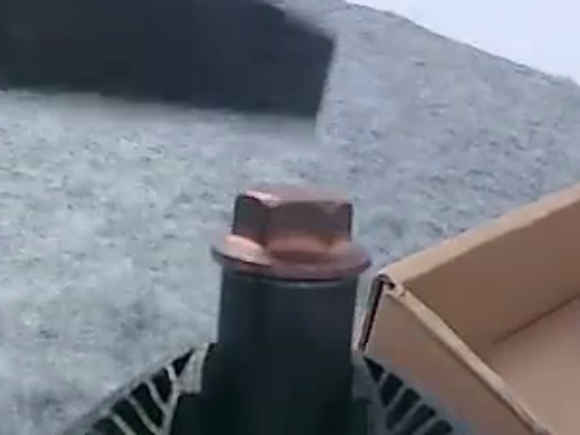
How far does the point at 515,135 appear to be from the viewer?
370 mm

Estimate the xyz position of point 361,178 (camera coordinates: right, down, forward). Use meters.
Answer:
(0.027, -0.015, 0.323)

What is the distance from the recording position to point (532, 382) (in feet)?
0.756

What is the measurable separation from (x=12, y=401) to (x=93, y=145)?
0.131 meters

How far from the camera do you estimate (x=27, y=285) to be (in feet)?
0.813

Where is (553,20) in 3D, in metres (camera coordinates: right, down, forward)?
(0.134, -0.100, 0.431)

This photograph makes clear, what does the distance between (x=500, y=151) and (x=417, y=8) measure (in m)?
0.153

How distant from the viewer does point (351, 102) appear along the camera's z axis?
38.1 centimetres

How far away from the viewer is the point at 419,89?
403mm

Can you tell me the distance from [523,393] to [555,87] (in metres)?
0.240

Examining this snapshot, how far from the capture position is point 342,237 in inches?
4.61

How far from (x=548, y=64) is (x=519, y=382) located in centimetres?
25.5

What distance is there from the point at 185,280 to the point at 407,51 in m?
0.233

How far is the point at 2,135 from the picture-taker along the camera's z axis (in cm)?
32.0

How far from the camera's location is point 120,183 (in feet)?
0.986

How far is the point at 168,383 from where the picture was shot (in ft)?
0.383

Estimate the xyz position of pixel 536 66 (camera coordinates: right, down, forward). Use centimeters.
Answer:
(12.9, -7.9, 44.5)
